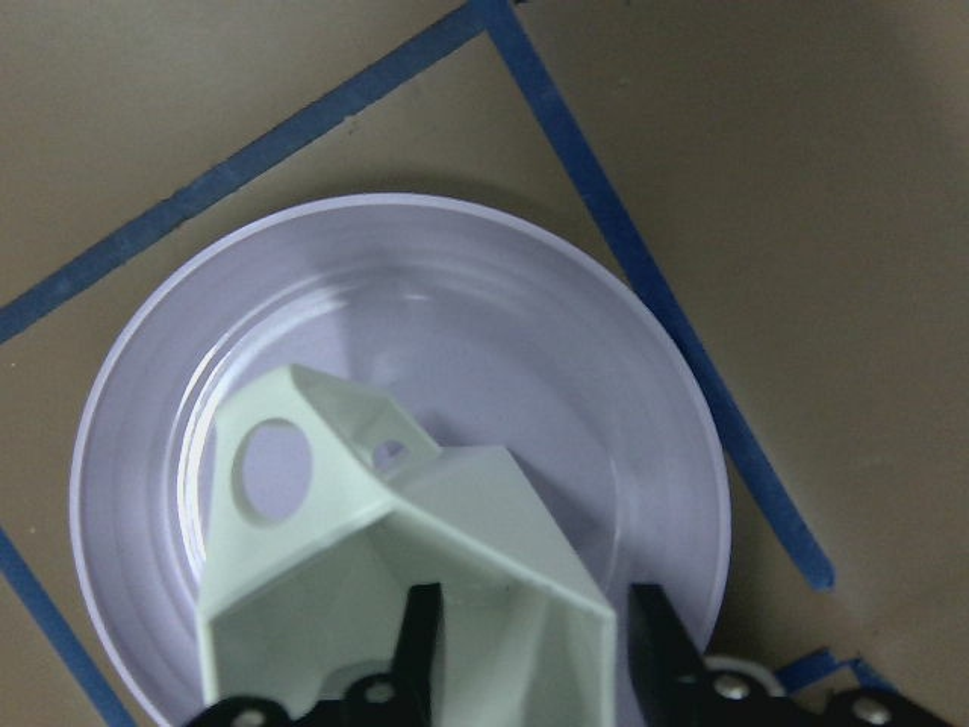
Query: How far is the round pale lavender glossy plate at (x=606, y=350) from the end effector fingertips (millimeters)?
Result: 84 millimeters away.
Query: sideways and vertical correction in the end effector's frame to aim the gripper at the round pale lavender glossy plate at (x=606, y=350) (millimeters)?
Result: Move the gripper 23 millimeters to the right and 57 millimeters up.
